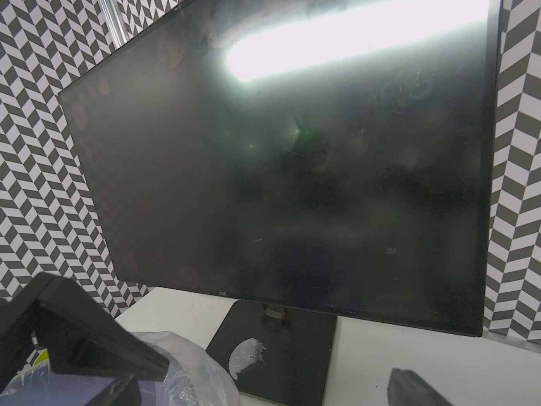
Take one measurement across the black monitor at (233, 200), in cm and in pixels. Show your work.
Real size ~ 56.0 cm
Opposite edges: (93, 200), (489, 200)
Size in pixels = 489 - 93 = 396 px
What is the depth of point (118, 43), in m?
0.669
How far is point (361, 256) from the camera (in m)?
0.266
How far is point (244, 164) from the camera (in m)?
0.305
